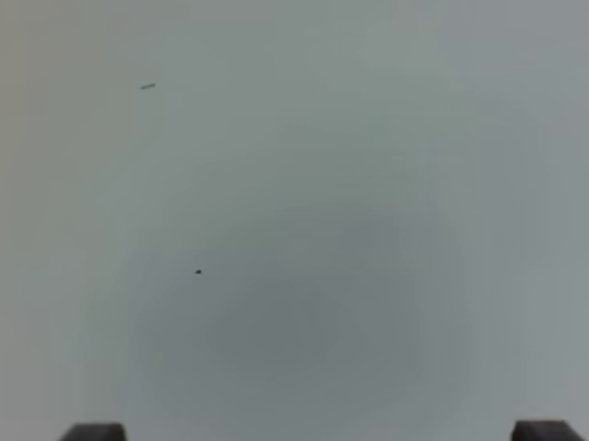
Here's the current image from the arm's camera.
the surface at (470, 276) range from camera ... 45.1 centimeters
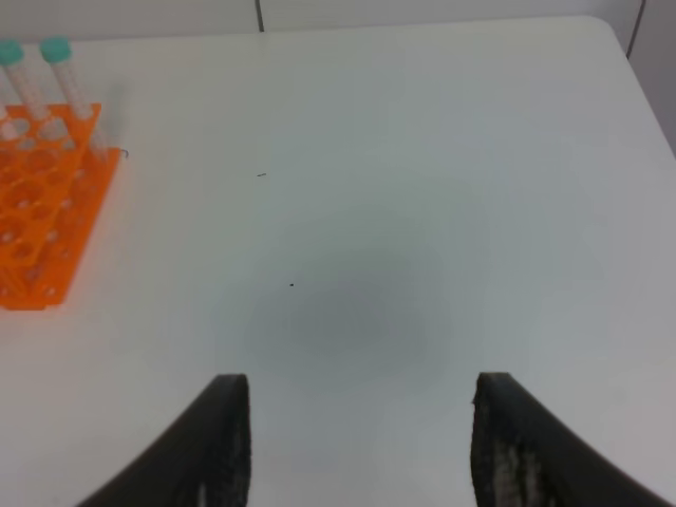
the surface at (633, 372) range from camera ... 39.9 centimeters
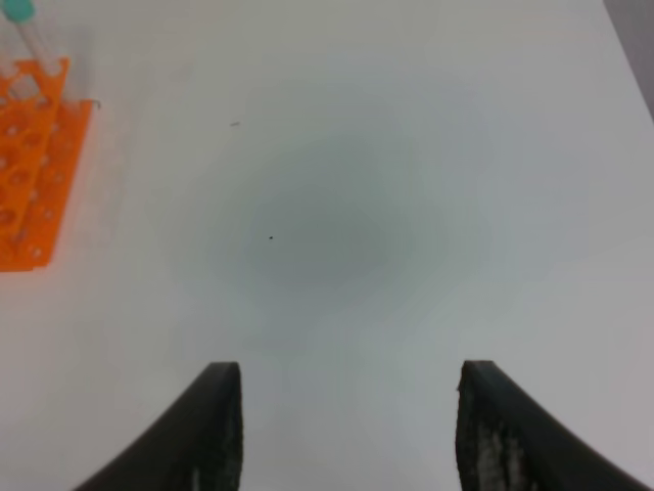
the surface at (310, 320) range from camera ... 42.3 centimeters
